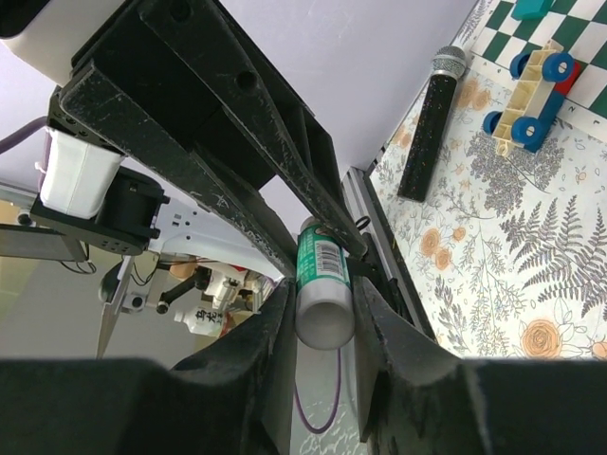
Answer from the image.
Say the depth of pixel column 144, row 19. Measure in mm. about 147 mm
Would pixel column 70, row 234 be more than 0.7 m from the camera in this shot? no
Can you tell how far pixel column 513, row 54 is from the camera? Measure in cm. about 50.2 cm
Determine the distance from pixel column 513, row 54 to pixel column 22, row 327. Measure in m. about 2.583 m
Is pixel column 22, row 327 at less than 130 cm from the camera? no
